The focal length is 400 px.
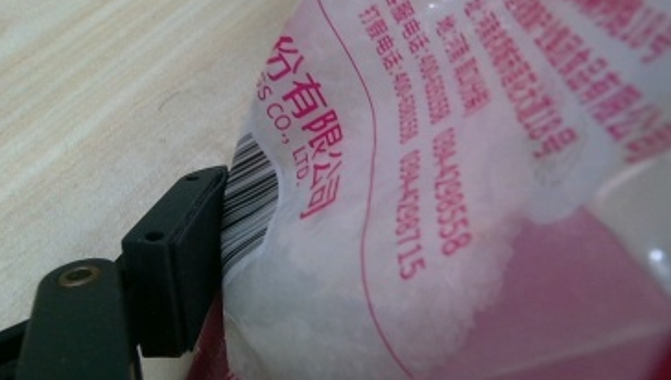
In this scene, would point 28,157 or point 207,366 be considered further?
point 28,157

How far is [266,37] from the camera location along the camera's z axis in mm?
149

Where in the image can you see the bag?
(454, 214)

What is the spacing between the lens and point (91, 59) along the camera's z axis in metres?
0.127

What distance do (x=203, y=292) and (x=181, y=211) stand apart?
1.6 centimetres

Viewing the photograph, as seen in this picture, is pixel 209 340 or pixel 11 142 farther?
pixel 11 142

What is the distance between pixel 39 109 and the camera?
11.4 centimetres

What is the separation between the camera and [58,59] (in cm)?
12.4

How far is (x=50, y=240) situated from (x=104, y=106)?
44 millimetres

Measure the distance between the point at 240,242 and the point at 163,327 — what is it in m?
0.022

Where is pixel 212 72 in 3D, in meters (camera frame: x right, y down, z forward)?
(-0.042, -0.040, 0.135)

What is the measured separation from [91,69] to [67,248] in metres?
0.060

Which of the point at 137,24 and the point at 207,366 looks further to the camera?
the point at 137,24

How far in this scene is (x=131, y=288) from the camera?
0.069 meters

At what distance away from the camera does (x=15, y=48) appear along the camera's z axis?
12.3 cm

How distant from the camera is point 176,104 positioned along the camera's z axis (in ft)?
0.413

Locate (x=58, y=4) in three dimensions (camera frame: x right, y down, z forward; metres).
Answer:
(-0.095, -0.063, 0.135)

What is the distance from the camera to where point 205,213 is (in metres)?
0.080
